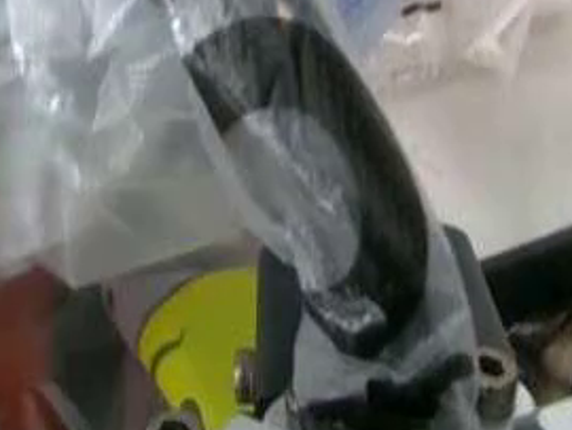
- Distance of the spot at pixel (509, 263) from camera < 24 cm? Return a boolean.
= False
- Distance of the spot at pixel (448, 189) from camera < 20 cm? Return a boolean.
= False
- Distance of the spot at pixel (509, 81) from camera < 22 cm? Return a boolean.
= False
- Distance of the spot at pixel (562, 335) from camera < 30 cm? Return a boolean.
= False
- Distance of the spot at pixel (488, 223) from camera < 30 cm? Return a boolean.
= False
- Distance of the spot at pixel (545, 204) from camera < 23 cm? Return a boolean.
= False
